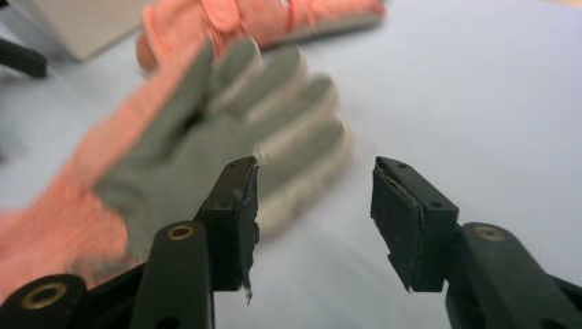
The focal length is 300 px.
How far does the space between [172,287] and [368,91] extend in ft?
0.62

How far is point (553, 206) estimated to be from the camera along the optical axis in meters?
0.15

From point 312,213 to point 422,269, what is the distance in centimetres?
9.1

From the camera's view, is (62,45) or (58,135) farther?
(62,45)

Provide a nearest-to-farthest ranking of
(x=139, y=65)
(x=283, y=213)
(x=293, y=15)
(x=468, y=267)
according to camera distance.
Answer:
(x=468, y=267) → (x=283, y=213) → (x=293, y=15) → (x=139, y=65)

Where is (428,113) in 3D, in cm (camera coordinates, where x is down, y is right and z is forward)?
(-3.3, 9.0, 19.3)

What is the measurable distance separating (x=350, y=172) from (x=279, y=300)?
80 millimetres

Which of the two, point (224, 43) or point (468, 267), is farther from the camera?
point (224, 43)

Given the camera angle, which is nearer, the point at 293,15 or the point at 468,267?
the point at 468,267

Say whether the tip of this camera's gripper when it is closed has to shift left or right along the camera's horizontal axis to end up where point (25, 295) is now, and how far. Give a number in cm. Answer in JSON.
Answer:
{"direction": "left", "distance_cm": 5.5}

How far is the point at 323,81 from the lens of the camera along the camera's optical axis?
194 millimetres

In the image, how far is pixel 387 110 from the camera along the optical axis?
0.650 ft

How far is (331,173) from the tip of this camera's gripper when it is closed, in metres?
0.06

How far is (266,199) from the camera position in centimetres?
15.6

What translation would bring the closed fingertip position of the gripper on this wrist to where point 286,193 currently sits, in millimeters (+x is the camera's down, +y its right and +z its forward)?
(9, -11, 45)

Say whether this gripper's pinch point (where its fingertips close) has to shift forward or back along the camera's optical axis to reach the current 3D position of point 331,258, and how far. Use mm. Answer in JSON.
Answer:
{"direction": "forward", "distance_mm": 35}

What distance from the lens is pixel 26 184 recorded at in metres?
0.20

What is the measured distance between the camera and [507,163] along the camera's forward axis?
0.541ft

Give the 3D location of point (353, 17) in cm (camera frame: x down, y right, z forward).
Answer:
(-11.5, 4.9, 23.1)

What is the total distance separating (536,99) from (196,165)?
0.21 meters

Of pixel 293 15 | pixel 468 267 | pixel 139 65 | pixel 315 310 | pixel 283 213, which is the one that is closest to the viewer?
pixel 468 267

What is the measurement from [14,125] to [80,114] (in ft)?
0.18

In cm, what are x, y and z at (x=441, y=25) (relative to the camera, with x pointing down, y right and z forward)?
(-11.2, 12.2, 23.9)

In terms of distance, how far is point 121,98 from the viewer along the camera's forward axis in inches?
9.43

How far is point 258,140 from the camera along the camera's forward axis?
0.18 m

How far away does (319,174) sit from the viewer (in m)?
0.16

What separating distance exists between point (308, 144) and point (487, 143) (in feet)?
0.35
